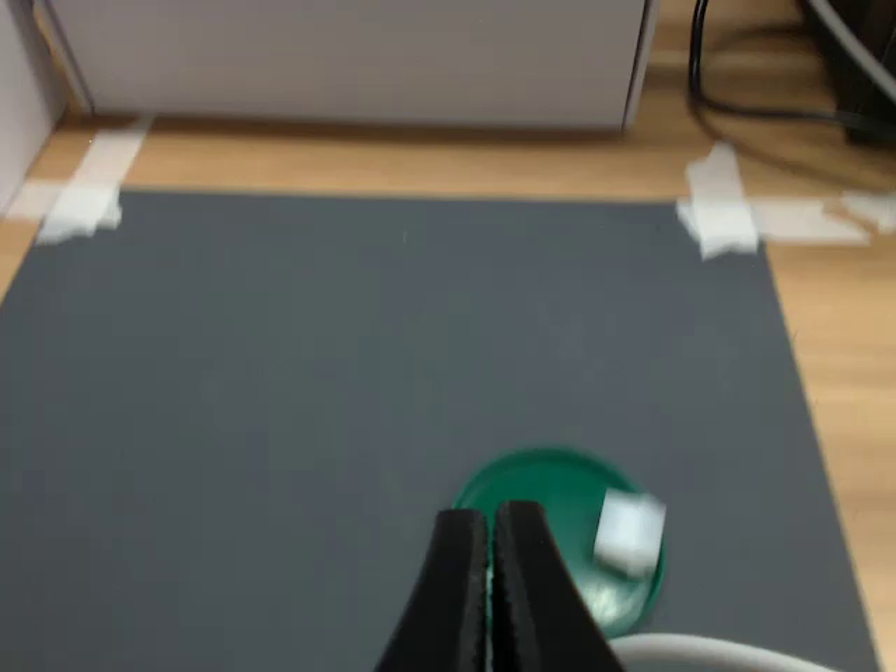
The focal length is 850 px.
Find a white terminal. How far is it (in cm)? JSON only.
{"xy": [627, 531], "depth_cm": 33.5}
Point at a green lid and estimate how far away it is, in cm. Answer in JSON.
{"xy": [549, 483], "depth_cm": 35.3}
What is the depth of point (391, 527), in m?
0.35
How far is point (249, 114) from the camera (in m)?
0.53
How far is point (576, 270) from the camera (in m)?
0.43
